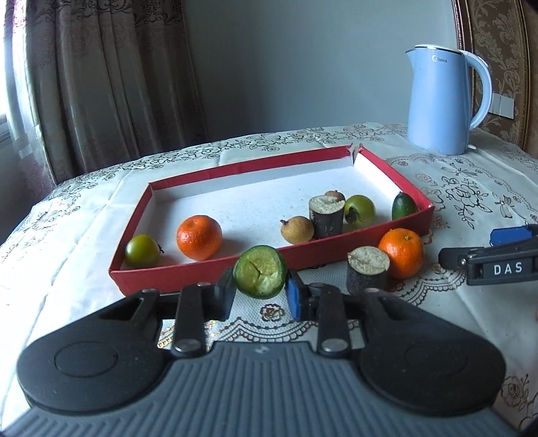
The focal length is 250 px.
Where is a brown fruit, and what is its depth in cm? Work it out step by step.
Position in the image: (298, 229)
Opposite edges: (281, 234), (313, 226)
Apparent size = √((313 - 281)² + (234 - 226)²) = 33 px
Actual size ≈ 3.0 cm
Distance = focal length · actual size / apparent size = 250 · 3.0 / 33 = 22.7 cm
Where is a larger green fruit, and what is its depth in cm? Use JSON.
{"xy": [404, 205], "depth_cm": 21.8}
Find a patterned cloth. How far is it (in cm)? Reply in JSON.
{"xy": [54, 260], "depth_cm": 25.2}
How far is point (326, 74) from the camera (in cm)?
93.1
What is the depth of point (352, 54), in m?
0.841
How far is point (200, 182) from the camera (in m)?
0.348
